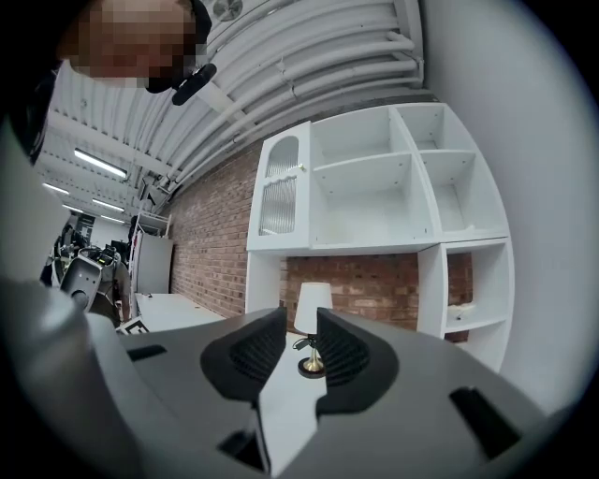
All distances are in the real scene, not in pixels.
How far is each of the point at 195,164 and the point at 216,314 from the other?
1.905 metres

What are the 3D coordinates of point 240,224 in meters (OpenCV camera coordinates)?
(-0.539, -0.117, 1.147)

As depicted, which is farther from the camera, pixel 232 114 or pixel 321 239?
pixel 232 114

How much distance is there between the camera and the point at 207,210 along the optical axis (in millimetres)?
1487

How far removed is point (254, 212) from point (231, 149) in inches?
58.89

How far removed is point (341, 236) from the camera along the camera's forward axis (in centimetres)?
68.9

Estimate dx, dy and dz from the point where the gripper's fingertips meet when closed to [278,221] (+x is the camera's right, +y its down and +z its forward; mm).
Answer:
(-92, -119, 449)

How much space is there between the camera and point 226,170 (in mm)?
1492

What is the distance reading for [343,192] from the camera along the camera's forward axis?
69.3 cm

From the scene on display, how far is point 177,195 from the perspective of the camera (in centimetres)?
237.1

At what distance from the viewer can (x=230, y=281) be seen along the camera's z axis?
1.066 metres

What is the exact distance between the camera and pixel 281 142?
2.178 ft

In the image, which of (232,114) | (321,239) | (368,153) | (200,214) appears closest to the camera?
(321,239)

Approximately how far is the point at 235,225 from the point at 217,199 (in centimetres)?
54.9

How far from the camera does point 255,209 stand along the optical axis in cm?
62.1

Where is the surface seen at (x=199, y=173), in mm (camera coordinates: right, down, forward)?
(-1671, -1038, 1878)

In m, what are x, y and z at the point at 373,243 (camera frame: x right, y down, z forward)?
(0.210, 0.018, 0.396)

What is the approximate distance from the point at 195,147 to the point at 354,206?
1.909 meters

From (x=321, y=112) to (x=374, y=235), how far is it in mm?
1230

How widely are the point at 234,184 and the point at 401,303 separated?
64.76 inches

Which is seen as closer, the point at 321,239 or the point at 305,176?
the point at 305,176

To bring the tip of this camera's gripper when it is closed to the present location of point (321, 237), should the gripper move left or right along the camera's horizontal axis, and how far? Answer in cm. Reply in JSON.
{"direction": "right", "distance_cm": 8.4}

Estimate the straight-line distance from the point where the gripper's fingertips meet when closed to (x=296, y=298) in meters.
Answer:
0.750

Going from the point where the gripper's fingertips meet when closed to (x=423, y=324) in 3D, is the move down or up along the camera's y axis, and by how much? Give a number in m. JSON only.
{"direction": "down", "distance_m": 0.272}

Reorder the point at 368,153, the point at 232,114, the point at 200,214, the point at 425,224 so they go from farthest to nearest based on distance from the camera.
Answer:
the point at 200,214
the point at 232,114
the point at 368,153
the point at 425,224

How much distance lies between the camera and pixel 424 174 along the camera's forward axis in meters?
0.361

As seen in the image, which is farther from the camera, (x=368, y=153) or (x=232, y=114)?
(x=232, y=114)
